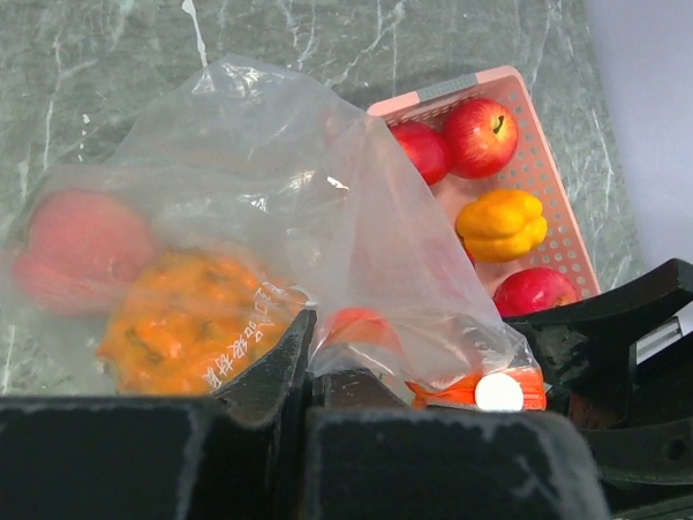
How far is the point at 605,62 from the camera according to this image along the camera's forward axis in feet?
2.383

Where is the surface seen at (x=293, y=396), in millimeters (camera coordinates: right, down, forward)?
(-10, 25, 81)

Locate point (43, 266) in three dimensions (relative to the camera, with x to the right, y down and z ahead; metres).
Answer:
(-0.204, 0.005, 0.296)

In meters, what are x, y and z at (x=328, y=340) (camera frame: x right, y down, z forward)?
(-0.005, 0.021, 0.115)

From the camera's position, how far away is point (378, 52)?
18.83 inches

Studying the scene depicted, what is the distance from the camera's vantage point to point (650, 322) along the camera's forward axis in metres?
0.209

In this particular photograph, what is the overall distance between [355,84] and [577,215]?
0.364 m

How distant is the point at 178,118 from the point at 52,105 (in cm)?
8.7

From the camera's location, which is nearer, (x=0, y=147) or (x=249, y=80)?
(x=0, y=147)

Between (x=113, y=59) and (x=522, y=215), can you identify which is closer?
(x=113, y=59)

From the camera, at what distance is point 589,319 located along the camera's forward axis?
0.729ft

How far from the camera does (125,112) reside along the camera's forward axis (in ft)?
1.134

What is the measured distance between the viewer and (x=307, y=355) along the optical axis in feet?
0.338

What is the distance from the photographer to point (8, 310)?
0.293 meters

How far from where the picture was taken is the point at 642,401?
0.199 m

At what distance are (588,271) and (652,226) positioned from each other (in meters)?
0.331

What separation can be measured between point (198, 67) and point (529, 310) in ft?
1.262

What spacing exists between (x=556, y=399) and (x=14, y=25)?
43.4 centimetres

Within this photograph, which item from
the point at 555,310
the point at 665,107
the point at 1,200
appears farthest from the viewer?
the point at 665,107

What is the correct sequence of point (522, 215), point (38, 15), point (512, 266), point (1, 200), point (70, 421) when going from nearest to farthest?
point (70, 421), point (1, 200), point (38, 15), point (522, 215), point (512, 266)

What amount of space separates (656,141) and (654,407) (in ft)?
2.125

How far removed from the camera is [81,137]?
32.8 centimetres

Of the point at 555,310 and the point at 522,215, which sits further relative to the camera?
the point at 522,215
